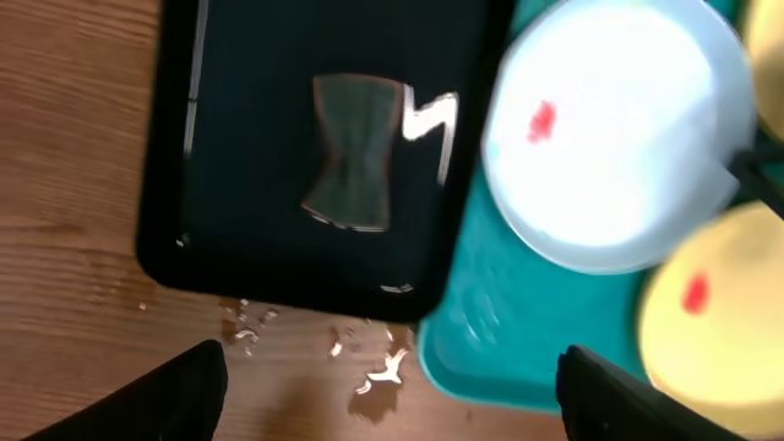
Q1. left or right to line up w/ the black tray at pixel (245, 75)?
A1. left

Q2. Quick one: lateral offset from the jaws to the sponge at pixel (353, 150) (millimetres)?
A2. 24 mm left

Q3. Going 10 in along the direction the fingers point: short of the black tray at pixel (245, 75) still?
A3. no

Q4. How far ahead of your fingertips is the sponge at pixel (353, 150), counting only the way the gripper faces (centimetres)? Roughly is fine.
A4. approx. 17 cm

